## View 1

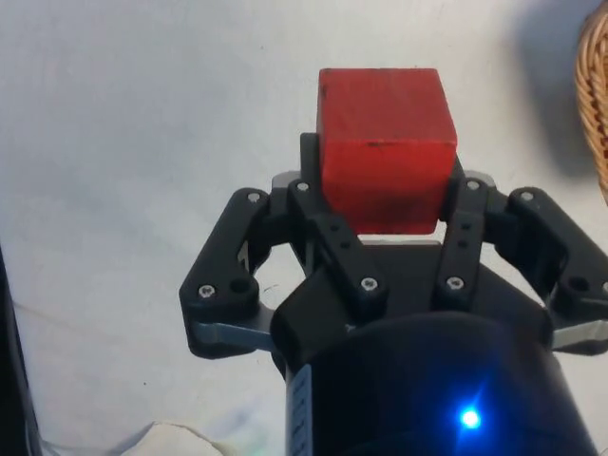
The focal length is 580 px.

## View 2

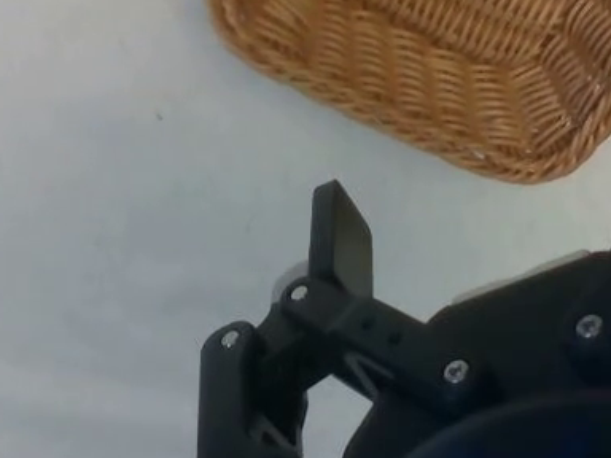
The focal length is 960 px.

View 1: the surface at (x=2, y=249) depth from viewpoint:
49 centimetres
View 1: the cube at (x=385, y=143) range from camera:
17 centimetres
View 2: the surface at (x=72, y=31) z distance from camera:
49 centimetres
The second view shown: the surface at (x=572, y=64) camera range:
46 centimetres
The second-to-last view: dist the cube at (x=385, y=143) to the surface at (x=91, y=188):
34 centimetres
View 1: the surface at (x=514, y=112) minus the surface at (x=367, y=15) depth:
6 centimetres
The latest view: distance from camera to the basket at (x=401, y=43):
46 centimetres
